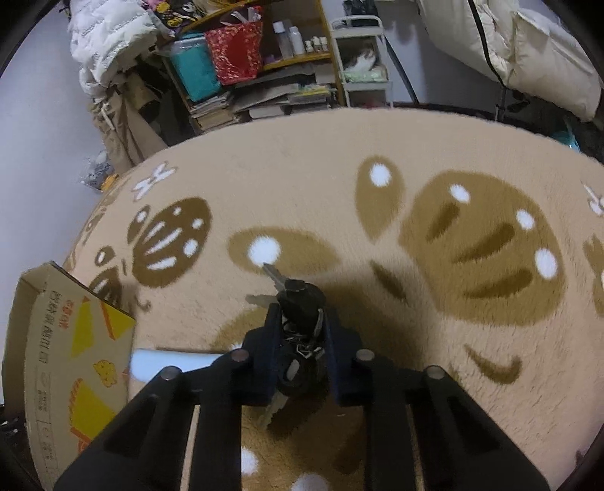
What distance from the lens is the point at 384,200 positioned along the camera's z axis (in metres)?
0.18

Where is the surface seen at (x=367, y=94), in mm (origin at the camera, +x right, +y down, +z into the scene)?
(313, -723, 873)

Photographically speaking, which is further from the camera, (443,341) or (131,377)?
(131,377)

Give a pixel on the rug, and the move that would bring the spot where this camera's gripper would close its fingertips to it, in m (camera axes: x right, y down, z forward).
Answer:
[434, 159], offset (0.140, -0.133, 0.073)

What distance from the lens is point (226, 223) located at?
0.21 meters

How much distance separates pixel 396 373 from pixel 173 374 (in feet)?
0.25

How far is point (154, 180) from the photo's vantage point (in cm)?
32.4

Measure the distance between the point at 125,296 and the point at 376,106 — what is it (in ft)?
3.84

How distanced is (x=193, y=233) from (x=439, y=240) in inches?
8.80

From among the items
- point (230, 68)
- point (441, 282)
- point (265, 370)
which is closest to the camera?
point (265, 370)

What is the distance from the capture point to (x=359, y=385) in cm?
6.7

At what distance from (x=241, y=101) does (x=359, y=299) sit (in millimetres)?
1060

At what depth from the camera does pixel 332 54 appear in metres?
0.64

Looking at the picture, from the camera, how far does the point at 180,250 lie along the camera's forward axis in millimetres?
210

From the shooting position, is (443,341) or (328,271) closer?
(443,341)

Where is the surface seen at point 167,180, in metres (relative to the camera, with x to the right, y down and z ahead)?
(-0.201, -0.106, 0.301)

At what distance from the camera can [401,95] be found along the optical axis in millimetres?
955

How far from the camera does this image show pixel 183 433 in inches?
2.02

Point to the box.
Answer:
(57,340)
